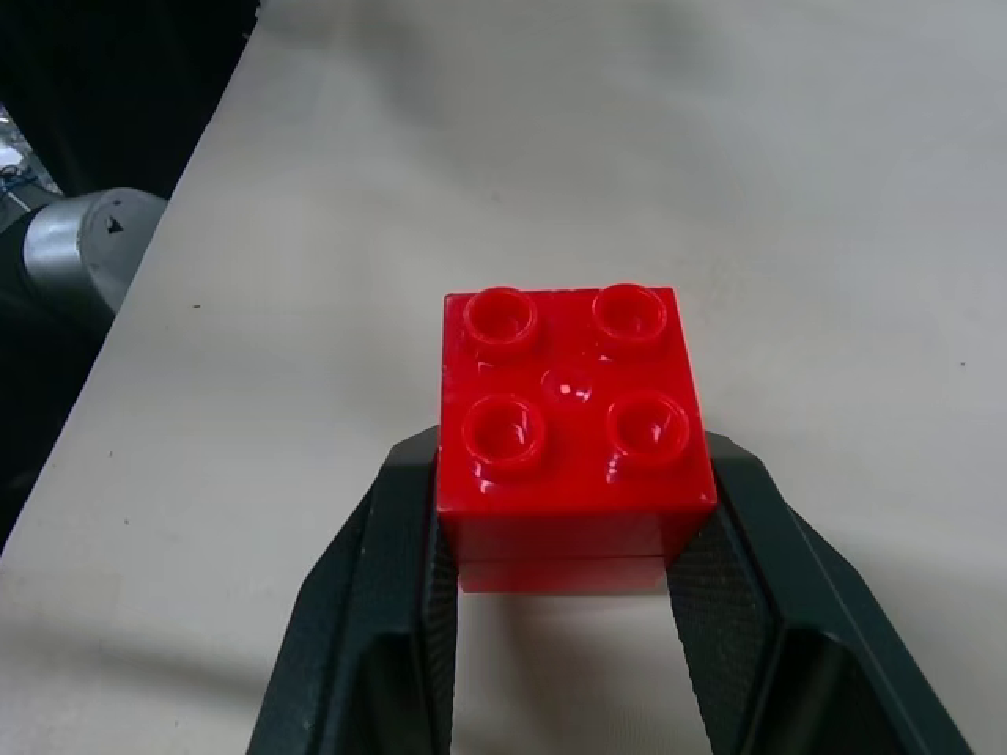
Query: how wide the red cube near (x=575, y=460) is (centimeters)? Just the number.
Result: 3.0
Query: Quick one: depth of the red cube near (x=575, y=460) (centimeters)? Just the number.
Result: 7.1
